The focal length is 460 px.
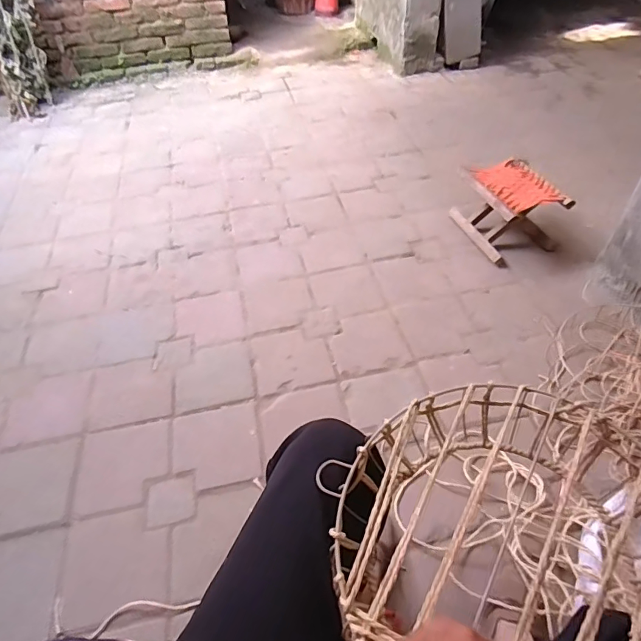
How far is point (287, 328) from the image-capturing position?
4.214 feet

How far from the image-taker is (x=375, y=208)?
1657mm

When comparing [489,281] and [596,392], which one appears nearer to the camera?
[596,392]

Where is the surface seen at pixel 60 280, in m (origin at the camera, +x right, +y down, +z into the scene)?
(-0.839, -0.129, 1.471)

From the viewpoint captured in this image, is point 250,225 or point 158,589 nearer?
point 158,589

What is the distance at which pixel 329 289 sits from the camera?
1.37 m

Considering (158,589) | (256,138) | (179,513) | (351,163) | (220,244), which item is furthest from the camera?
(256,138)

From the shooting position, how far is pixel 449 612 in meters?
0.73

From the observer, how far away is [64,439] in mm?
1052

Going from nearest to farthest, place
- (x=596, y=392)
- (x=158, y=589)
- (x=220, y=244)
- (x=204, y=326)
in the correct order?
(x=158, y=589), (x=596, y=392), (x=204, y=326), (x=220, y=244)

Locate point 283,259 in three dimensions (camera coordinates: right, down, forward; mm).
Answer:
(-121, -196, 1477)

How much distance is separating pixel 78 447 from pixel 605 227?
163.0cm

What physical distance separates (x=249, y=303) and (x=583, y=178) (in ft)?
4.24

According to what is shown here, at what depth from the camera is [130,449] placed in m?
1.03

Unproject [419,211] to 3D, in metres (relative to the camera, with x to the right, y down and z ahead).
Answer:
(0.355, -0.390, 1.628)

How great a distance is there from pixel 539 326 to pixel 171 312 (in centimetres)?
104.1

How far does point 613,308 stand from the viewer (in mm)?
1267

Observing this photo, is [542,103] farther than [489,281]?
Yes

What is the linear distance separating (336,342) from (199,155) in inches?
48.28

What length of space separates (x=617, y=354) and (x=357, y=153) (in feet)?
4.15

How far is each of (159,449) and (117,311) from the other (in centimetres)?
53.2

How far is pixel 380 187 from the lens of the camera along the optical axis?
68.87 inches

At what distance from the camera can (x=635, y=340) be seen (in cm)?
119.0
